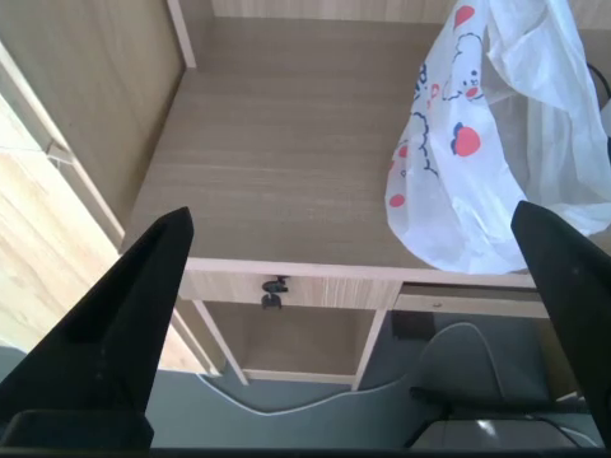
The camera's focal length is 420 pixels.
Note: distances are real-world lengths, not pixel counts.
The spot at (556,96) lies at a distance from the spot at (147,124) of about 51 centimetres.
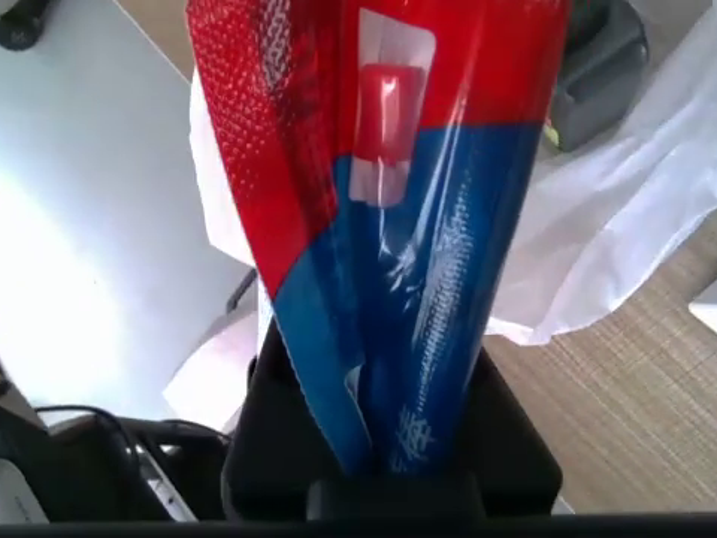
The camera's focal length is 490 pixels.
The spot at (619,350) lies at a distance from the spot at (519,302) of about 7 centimetres.
